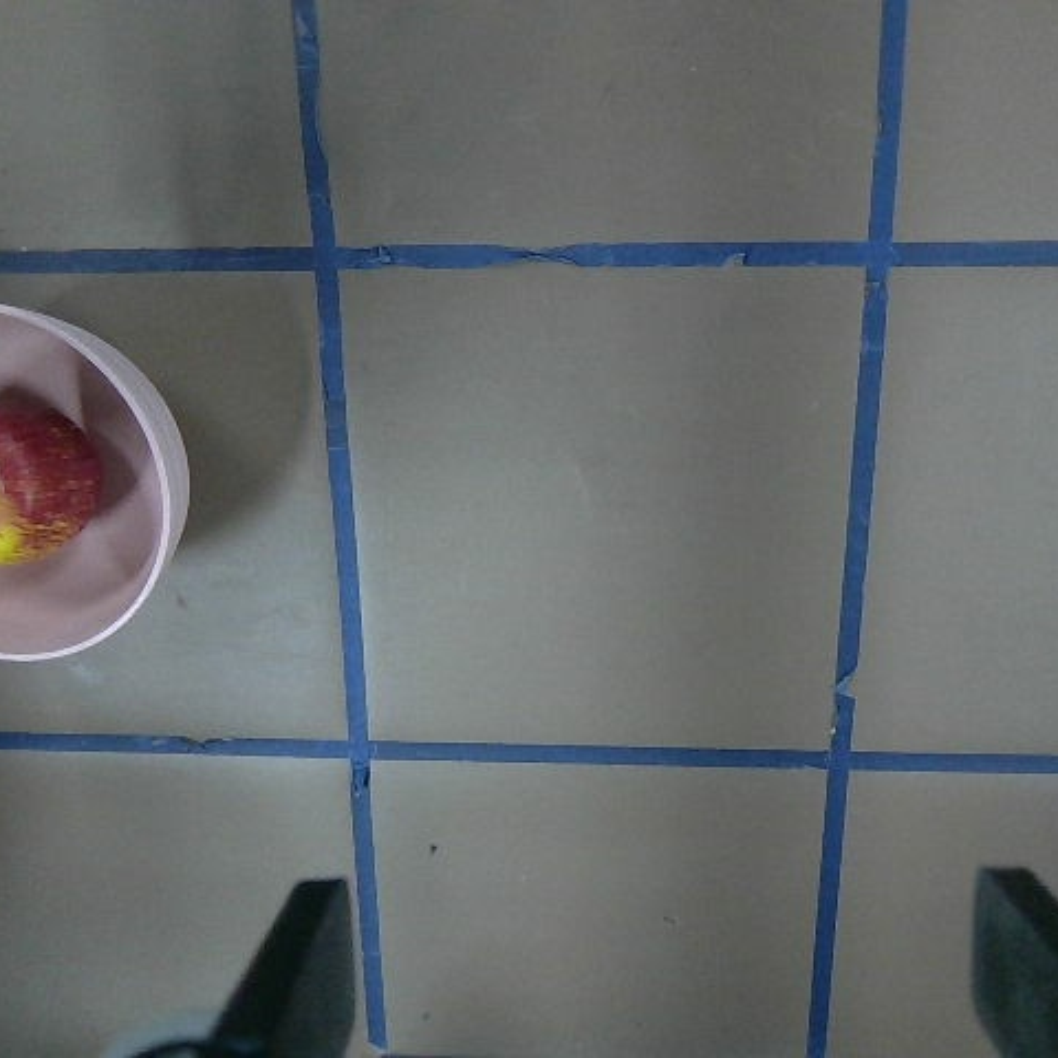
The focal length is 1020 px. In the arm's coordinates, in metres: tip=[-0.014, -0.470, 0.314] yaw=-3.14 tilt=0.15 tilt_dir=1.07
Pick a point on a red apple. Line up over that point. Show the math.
Red apple: pixel (34, 497)
Spot straight below the gripper: (657, 503)
Gap right in the image ≈ -0.253 m
Gap up in the image ≈ 0.016 m
Image right, in the arm's axes = (cos(yaw), sin(yaw)) = (cos(-3.14), sin(-3.14)) = (-1.000, -0.002)
Image up, in the arm's axes = (-sin(yaw), cos(yaw)) = (0.002, -1.000)
Move = gap right × image right + gap up × image up = -0.253 × (-1.000, -0.002) + 0.016 × (0.002, -1.000) = (0.253, -0.015) m
Target = tip + move = (-0.014, -0.470) + (0.253, -0.015) = (0.239, -0.485) m
Length of the move = √(0.253² + (-0.015)²) = 0.253 m
Lined up already (within 0.02 m)? 0.253 ≥ 0.02, so no
